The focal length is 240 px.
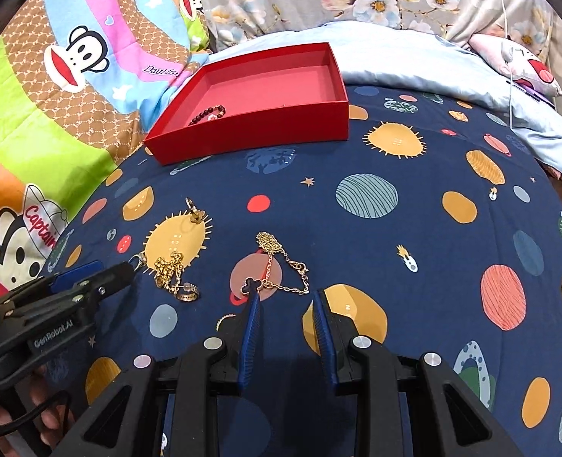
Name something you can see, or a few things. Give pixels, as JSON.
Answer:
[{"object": "clover-pendant necklace", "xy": [280, 265]}]

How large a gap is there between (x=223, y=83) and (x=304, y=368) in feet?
1.57

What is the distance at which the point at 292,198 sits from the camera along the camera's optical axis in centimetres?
19.2

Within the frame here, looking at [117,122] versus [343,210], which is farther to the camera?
[117,122]

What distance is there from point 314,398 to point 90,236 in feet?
0.96

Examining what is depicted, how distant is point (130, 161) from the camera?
1.116ft

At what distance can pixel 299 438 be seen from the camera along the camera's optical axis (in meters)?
0.08

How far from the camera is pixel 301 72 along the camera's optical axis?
35.3cm

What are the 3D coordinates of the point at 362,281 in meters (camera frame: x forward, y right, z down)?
(0.135, 0.050, 0.032)

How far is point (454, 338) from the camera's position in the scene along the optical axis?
0.10 m

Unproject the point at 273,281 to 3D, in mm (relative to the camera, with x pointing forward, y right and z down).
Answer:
(148, -5, 33)

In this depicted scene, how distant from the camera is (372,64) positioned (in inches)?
13.79

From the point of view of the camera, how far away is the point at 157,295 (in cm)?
15.6

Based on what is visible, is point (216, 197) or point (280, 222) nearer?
point (280, 222)

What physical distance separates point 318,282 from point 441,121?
29.0 cm

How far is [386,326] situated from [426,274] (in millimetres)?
44

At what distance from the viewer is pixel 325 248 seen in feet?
0.51

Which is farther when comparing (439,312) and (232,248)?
(232,248)
